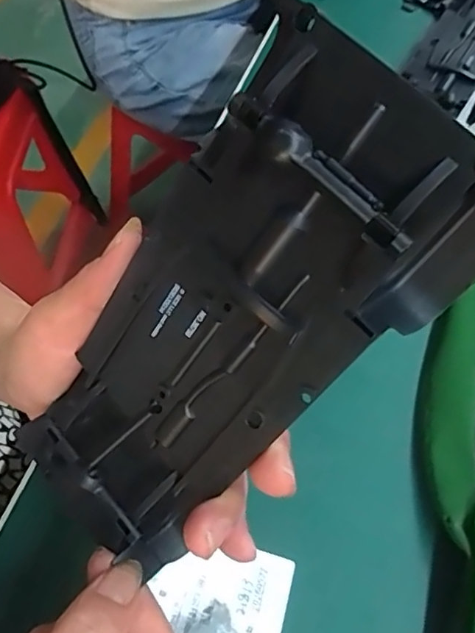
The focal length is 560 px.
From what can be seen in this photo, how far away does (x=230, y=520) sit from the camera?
0.169 metres

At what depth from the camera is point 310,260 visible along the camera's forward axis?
139mm

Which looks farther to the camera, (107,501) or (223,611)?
(223,611)

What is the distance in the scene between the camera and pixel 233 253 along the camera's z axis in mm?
148

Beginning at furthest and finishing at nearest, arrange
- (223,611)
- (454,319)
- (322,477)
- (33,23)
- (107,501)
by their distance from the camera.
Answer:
(33,23) → (454,319) → (322,477) → (223,611) → (107,501)

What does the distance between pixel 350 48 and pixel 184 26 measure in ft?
2.260

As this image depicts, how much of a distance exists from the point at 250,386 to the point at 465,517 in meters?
0.175

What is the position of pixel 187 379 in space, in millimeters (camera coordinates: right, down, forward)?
(-15, 19, 169)

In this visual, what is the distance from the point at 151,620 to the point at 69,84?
151.5 centimetres

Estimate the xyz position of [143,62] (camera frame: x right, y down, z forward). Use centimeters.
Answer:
(-12.5, -33.3, 74.4)

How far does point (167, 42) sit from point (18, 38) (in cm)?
120.0

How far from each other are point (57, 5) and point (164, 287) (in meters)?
1.821

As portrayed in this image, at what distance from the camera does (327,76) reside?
0.136 metres

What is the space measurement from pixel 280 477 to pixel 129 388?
0.196 feet

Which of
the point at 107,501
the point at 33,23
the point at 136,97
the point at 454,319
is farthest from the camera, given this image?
the point at 33,23

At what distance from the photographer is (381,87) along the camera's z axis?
0.414ft

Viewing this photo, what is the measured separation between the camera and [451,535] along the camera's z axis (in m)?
0.271

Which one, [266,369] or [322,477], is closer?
[266,369]

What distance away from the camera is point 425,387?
32.3cm

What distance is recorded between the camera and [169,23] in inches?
28.66

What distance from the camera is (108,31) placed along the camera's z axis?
753mm

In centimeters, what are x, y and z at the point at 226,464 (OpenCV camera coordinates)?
(-0.3, 4.5, 16.8)

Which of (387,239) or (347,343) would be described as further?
(347,343)
